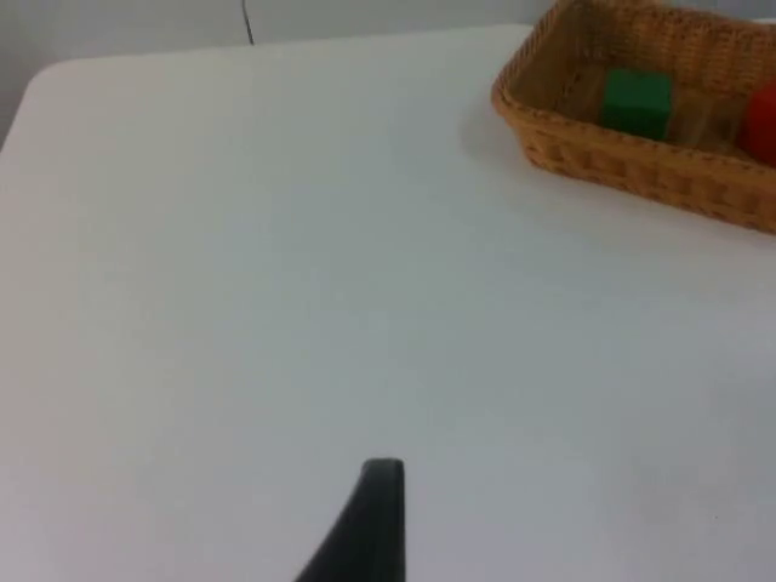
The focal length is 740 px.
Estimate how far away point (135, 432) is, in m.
0.460
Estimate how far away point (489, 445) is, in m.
0.445
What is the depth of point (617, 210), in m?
0.570
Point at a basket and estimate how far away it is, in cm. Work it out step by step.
Location: (631, 164)
Endpoints: (501, 71), (750, 124)
Size in the image = sqrt((750 - 501)^2 + (124 - 71)^2) = 255 px
True size ≈ 19.4 cm
Depth = focal length * true size / size in the image = 740 * 19.4 / 255 = 56.3 cm
